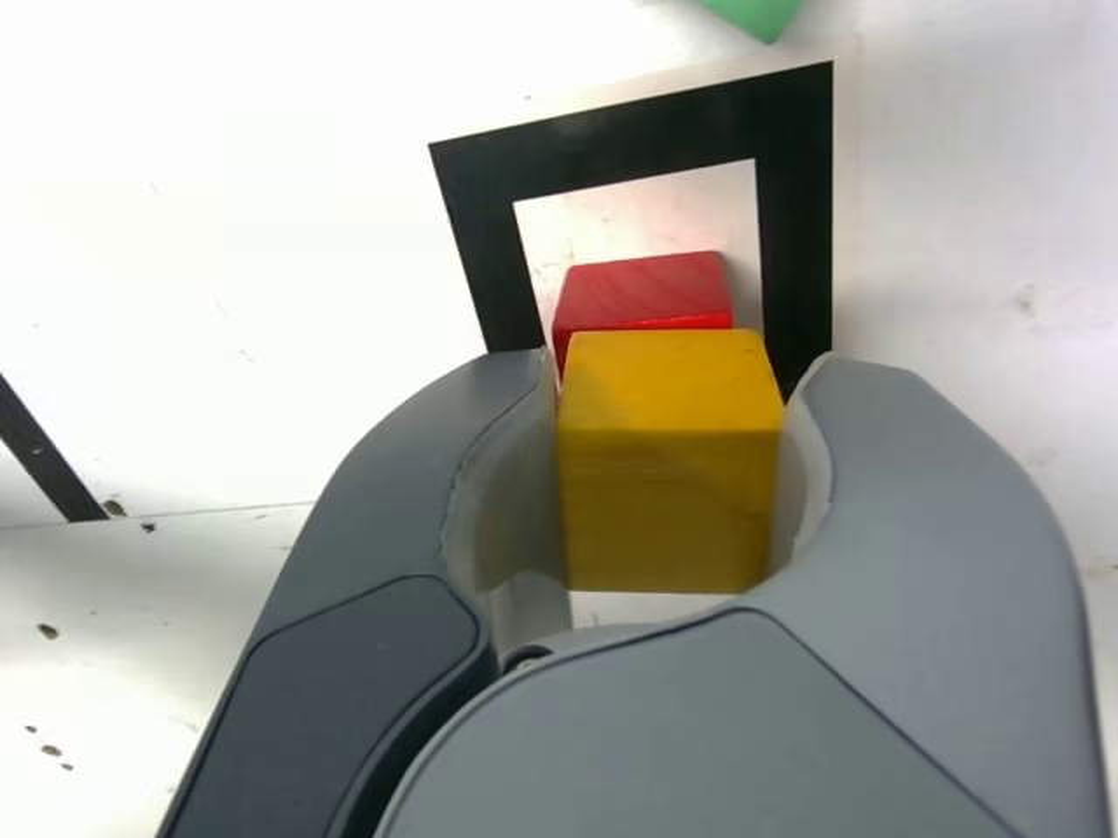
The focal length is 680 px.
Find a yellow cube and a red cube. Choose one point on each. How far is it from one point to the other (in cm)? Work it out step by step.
Yellow cube: at (669, 414), depth ≈ 11.5 cm
Red cube: at (657, 292), depth ≈ 16.2 cm
Difference in the image plane ≈ 3.0 cm
Depth difference = 16.2 - 11.5 = 4.7 cm
Distance = sqrt(difference in the image plane^2 + depth difference^2) = sqrt(3.0^2 + 4.7^2) = 5.6 cm
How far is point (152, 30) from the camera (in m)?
0.17
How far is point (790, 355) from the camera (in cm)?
19.3
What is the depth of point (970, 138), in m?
0.16
